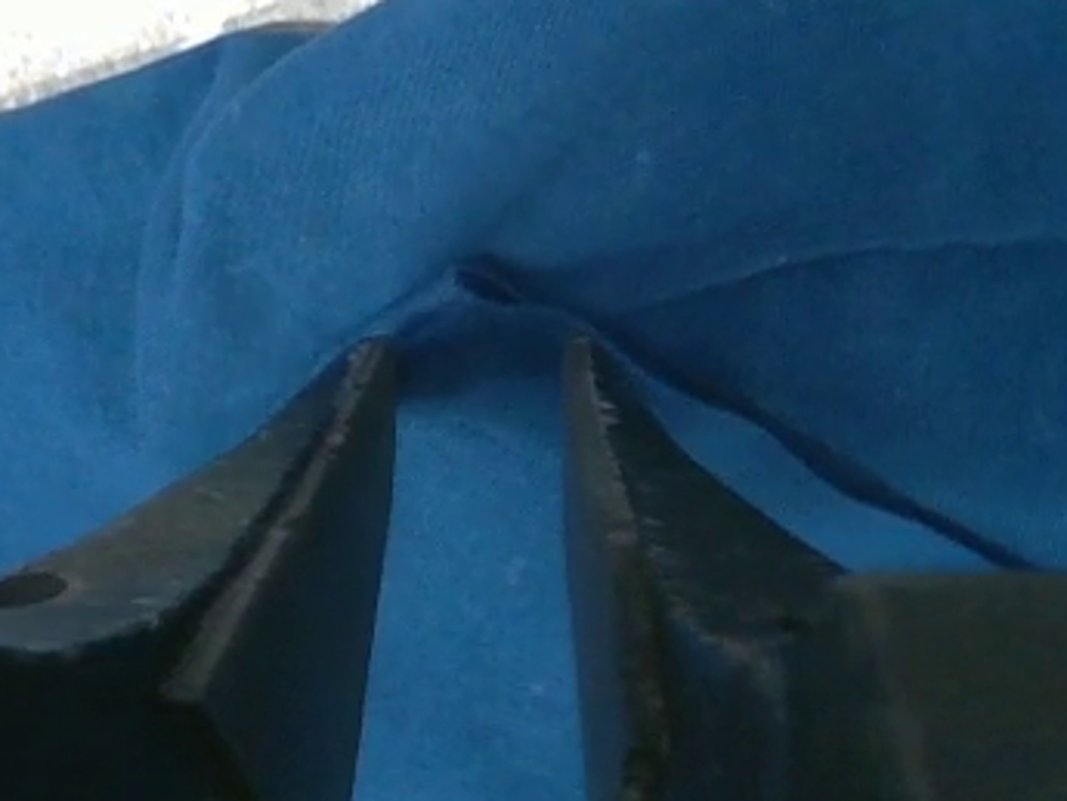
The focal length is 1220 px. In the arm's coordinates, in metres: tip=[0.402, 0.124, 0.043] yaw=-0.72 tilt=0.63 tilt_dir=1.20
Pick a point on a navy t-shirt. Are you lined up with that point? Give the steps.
Navy t-shirt: at (895, 109)
Going straight down, the gripper lands at: (492, 348)
Error right in the image ~ 0.047 m
Error up in the image ~ 0.032 m
Image right, in the arm's axes = (cos(yaw), sin(yaw)) = (cos(-0.72), sin(-0.72)) = (0.752, -0.659)
Image up, in the arm's axes = (-sin(yaw), cos(yaw)) = (0.659, 0.752)
Move = error right * image right + error up * image up = 0.047 * (0.752, -0.659) + 0.032 * (0.659, 0.752) = (0.056, -0.007) m
Target = tip + move = (0.402, 0.124) + (0.056, -0.007) = (0.458, 0.117) m
Length of the move = sqrt(0.056**2 + (-0.007)**2) = 0.056 m
Lined up (within 0.02 m)? 0.056 >= 0.02, so no
